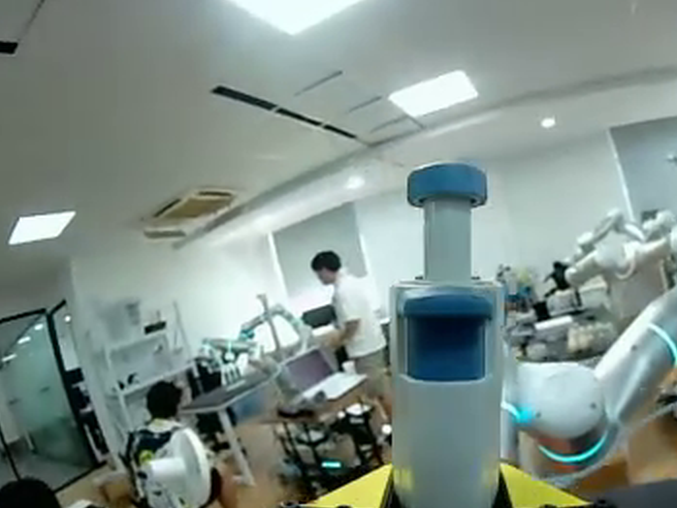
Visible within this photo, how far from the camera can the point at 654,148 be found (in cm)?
397.1

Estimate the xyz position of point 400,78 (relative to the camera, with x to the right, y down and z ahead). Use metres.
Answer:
(0.372, -1.249, 2.715)

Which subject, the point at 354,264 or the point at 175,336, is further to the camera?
the point at 354,264

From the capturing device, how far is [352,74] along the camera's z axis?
2523 millimetres

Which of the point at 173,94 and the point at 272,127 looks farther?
the point at 272,127

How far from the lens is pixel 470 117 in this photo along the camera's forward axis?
3.61m

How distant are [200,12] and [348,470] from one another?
9.244 ft

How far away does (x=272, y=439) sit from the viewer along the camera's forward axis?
13.027ft

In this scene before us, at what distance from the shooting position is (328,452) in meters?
2.65

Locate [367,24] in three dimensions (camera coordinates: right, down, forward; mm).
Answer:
(80, -1243, 1983)

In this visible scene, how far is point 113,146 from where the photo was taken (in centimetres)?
242.3

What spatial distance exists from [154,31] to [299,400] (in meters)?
2.08

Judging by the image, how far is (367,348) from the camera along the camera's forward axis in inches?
123.81

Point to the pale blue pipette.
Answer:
(447, 413)

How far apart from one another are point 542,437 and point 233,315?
19.138ft

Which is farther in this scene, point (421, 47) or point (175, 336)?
point (175, 336)

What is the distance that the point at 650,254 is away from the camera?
4.553 feet

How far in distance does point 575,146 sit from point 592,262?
372.6 cm
